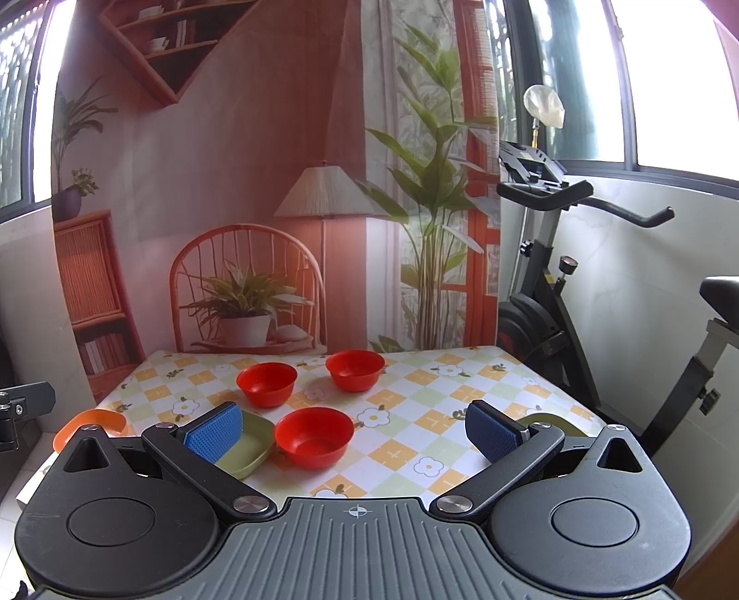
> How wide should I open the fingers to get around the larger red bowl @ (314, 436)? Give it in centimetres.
about 11 cm
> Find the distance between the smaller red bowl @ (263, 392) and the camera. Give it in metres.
about 0.59 m
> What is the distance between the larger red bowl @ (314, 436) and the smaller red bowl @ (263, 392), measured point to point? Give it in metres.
about 0.13 m
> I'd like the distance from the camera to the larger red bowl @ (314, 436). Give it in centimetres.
about 53 cm
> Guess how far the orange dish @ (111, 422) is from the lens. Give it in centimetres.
about 52 cm
